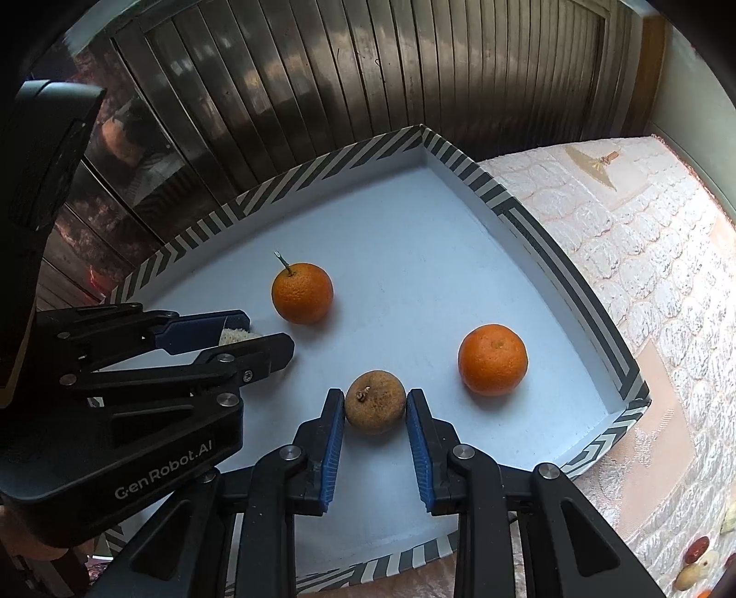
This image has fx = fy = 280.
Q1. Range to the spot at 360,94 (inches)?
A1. 8.1 inches

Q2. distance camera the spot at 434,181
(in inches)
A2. 7.4 inches

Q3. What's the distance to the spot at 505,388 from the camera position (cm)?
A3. 10.9 centimetres

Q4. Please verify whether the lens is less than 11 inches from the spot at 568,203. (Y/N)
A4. Y

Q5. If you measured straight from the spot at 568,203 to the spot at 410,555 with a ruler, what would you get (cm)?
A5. 24.6 centimetres

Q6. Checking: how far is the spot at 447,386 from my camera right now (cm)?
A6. 13.2 centimetres

